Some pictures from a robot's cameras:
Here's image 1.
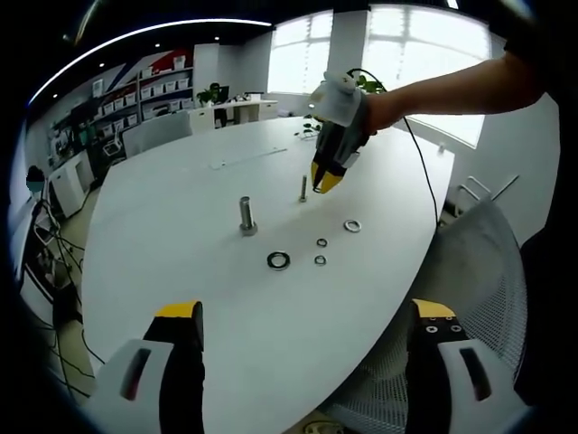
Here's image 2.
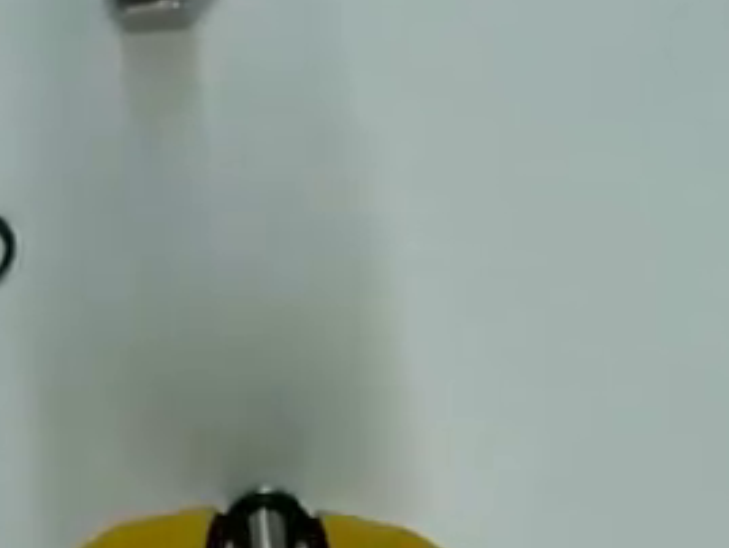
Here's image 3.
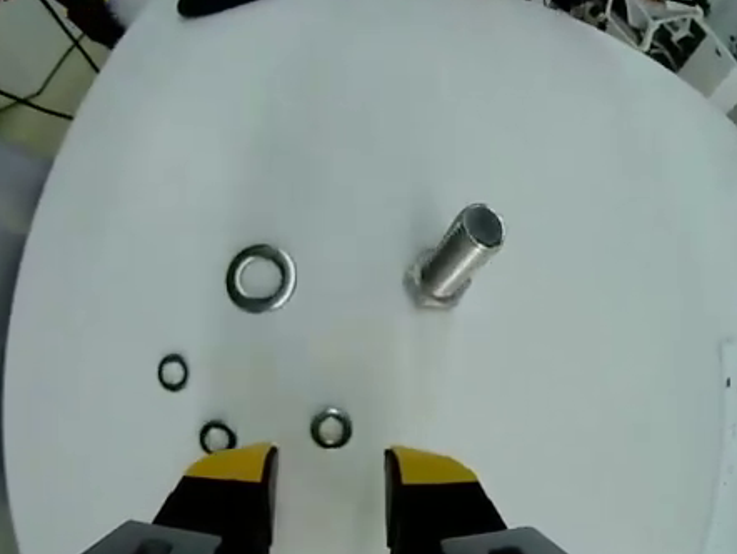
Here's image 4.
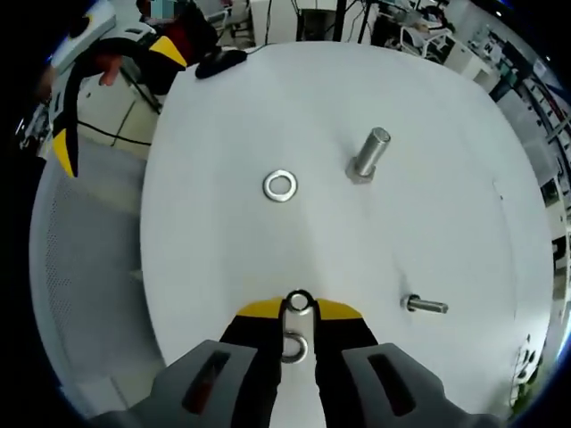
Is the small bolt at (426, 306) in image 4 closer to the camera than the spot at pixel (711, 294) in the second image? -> yes
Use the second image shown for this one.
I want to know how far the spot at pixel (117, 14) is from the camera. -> about 14.0 centimeters
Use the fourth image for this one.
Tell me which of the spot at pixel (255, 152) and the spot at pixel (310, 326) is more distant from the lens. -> the spot at pixel (255, 152)
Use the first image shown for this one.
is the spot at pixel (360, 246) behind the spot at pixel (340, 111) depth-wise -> yes
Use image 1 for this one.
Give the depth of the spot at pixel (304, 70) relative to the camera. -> about 256.3 centimeters
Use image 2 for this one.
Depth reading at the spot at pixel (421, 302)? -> about 14.3 centimeters
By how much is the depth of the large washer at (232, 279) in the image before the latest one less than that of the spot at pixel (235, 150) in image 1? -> 49.9 centimeters
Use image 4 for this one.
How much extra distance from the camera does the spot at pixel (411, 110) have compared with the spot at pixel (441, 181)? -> about 3.9 centimeters
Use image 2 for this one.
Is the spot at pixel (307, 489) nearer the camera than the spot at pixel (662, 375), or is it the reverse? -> the spot at pixel (307, 489)
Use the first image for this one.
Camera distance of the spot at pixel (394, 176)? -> about 58.7 centimeters
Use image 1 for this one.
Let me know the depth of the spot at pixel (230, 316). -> about 20.6 centimeters
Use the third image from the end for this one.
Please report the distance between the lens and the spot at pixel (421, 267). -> about 14.4 centimeters
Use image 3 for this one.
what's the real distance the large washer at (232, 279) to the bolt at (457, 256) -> about 10.8 centimeters
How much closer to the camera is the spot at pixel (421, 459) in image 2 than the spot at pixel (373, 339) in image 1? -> 5.5 centimeters
